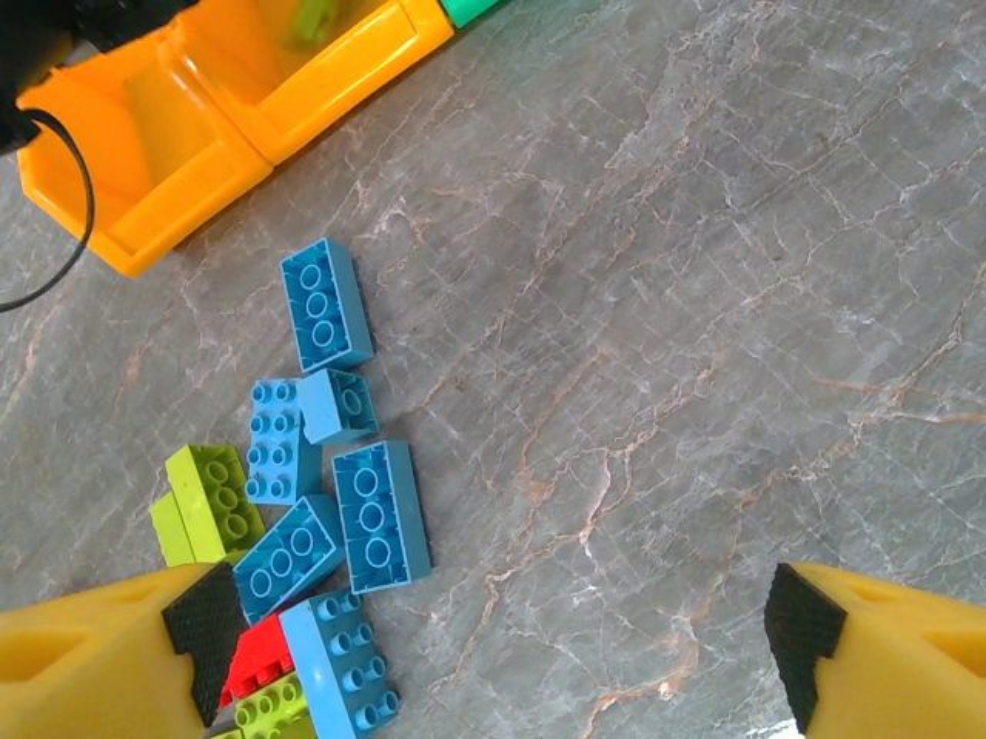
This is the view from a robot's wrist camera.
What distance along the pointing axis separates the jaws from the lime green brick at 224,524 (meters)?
0.170 meters.
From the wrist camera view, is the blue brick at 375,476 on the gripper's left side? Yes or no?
Yes.
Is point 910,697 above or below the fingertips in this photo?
Below.
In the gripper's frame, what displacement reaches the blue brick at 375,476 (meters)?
Left 0.060 meters, down 0.101 meters, forward 0.166 meters.
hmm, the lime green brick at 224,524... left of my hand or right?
Left.
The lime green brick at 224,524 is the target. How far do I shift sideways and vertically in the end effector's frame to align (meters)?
Left 0.141 meters, down 0.134 meters.
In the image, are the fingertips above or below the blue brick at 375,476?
Below.
